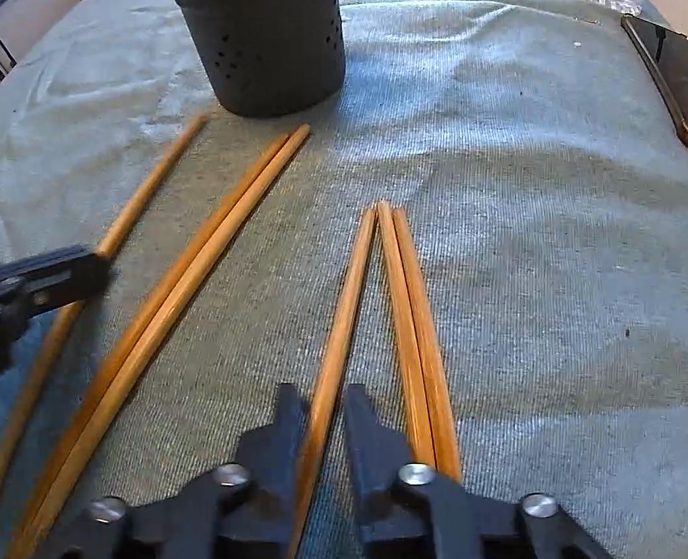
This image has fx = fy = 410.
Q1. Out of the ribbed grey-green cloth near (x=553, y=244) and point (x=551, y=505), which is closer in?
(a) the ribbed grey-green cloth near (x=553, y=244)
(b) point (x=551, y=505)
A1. b

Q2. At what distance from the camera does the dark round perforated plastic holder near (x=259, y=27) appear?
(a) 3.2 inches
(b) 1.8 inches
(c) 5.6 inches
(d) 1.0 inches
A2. c

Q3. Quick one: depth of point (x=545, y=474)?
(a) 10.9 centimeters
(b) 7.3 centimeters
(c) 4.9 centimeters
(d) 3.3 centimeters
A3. a

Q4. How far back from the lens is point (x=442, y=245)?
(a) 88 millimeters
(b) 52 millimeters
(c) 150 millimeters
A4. c

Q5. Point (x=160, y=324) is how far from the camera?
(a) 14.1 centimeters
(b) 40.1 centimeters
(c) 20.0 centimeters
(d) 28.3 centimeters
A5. a

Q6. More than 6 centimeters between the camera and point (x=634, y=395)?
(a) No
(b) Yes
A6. b

